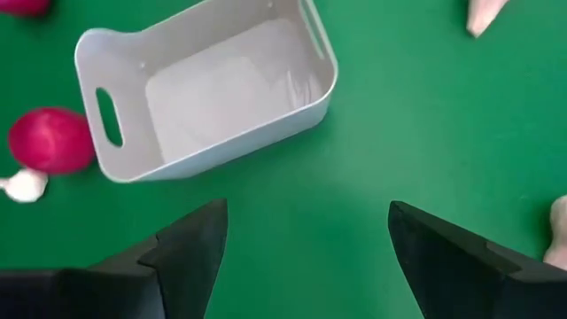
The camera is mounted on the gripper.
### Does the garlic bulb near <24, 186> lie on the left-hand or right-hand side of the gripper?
left

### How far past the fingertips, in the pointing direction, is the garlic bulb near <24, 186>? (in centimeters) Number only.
18

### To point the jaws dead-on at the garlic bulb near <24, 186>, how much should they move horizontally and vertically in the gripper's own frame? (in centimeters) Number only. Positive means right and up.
(-29, -8)

